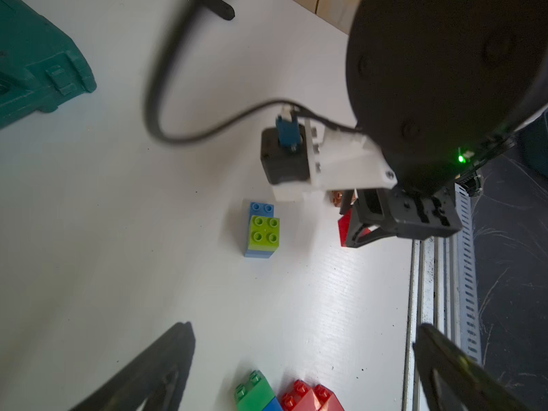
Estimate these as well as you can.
- Which side would I find the lime lego brick seen at 265,227 on relative to my fingers, left or right?
= left
- how far the red lego brick seen at 306,398 from gripper fingers
Report lengths in centimeters.
= 18.4
- please estimate depth for the lime lego brick seen at 265,227
Report lengths in centimeters.
= 27.0
